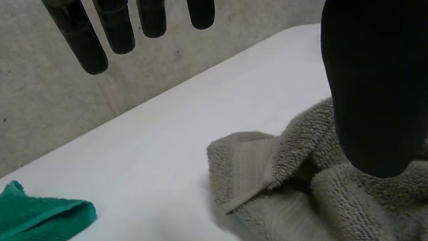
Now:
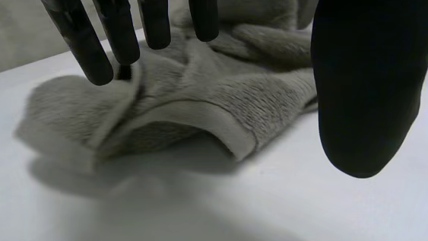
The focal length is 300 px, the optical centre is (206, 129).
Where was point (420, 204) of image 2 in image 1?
out of view
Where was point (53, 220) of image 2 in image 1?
hidden
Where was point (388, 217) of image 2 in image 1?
out of view
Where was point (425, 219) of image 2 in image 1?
out of view
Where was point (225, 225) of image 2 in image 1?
hidden
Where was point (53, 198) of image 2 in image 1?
hidden
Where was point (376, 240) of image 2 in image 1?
out of view
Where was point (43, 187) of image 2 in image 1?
hidden
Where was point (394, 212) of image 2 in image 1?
out of view
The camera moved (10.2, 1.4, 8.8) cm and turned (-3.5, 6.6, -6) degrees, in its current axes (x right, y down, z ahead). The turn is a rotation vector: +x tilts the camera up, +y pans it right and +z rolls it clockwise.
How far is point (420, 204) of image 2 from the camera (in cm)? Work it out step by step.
Match in image 1: out of view, so can't triangulate
Estimated depth ≈ 19.5 cm
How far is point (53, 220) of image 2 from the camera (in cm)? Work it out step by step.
Match in image 1: hidden, so can't triangulate
Estimated depth ≈ 18.8 cm
